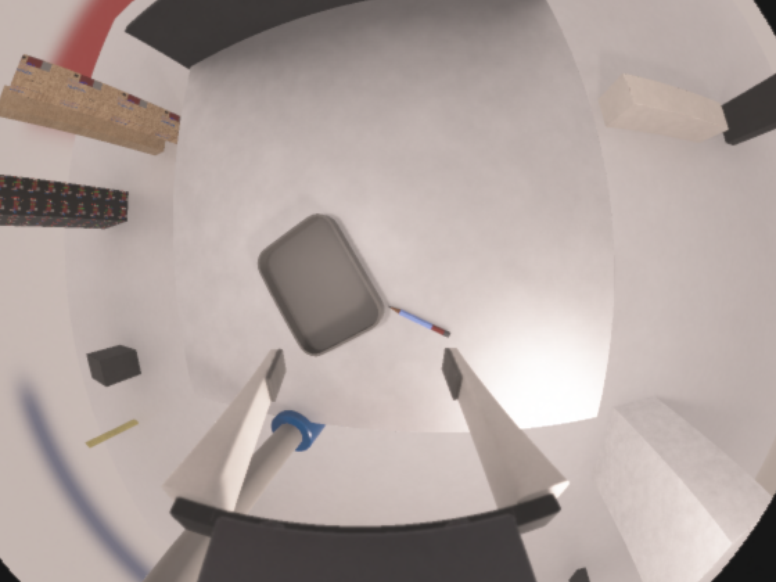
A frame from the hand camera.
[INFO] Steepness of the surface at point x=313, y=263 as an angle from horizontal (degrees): 0°
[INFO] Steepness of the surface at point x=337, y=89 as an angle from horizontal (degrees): 0°
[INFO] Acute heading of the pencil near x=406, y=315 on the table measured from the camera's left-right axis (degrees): 24°
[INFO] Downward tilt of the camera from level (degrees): 78°
